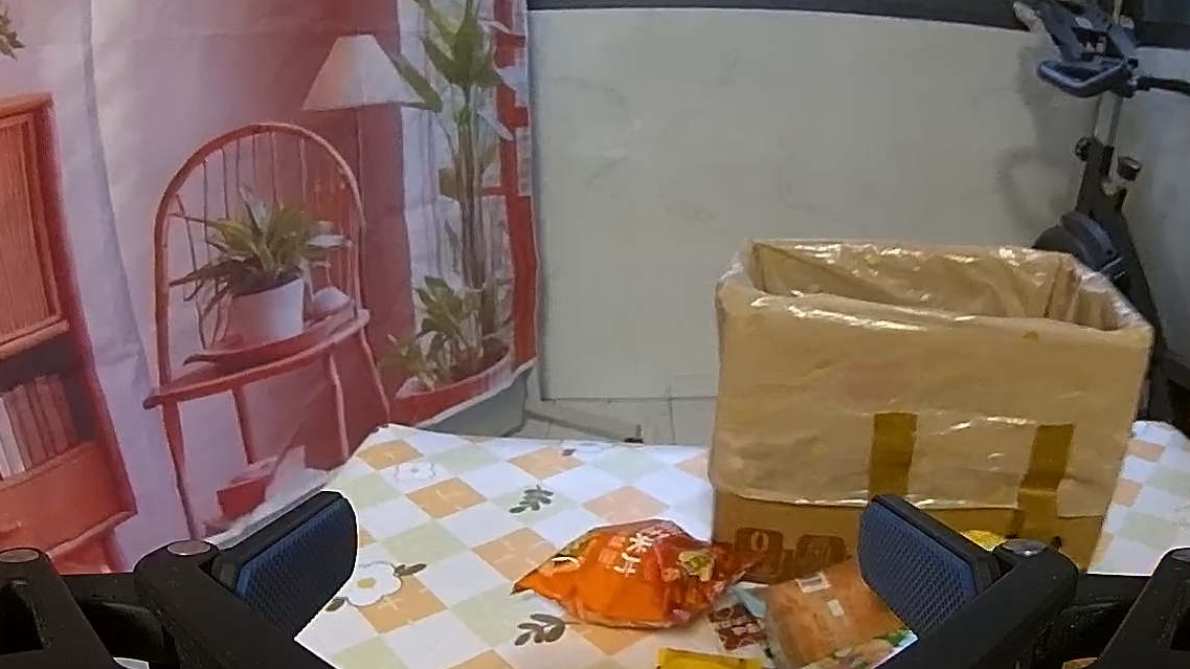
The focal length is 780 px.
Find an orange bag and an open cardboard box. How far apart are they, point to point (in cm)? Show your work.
Orange bag: pixel (632, 576), depth ≈ 42.5 cm
Open cardboard box: pixel (921, 402), depth ≈ 42.5 cm
Gap in the image plane ≈ 19.3 cm
Depth gap = 42.5 − 42.5 = 0.0 cm
Straight-line distance = √(gap in the image plane² + depth gap²) = √(19.3² + 0.0²) = 19.3 cm
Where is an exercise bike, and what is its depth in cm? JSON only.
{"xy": [1099, 196], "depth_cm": 144.5}
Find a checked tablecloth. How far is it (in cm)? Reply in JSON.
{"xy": [450, 518], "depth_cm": 61.5}
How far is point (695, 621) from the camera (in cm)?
48.2
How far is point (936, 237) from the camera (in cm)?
182.2
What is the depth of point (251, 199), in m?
1.063
